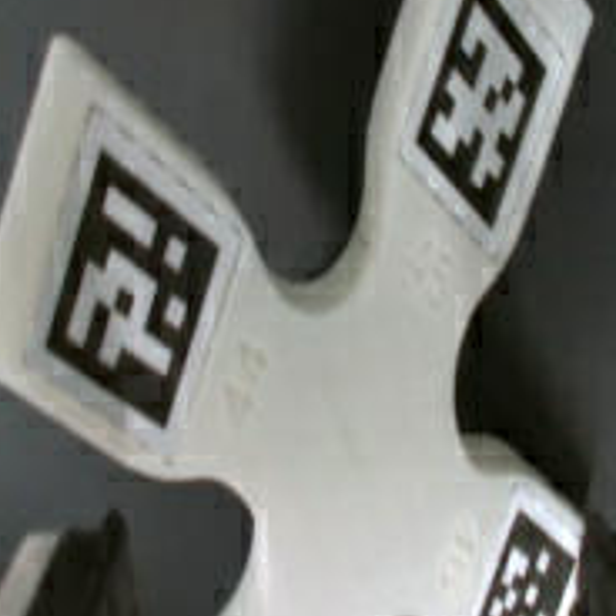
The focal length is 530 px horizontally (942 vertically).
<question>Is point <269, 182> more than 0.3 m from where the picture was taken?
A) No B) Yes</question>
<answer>A)</answer>
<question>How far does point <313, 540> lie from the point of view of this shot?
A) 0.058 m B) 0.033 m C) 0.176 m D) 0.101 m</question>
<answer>D)</answer>
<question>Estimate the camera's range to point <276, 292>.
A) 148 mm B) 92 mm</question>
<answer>B)</answer>
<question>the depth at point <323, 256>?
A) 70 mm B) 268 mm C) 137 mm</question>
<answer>C)</answer>
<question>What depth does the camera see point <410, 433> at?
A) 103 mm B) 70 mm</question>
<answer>A)</answer>
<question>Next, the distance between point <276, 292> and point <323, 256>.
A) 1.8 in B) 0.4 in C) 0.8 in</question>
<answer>A)</answer>
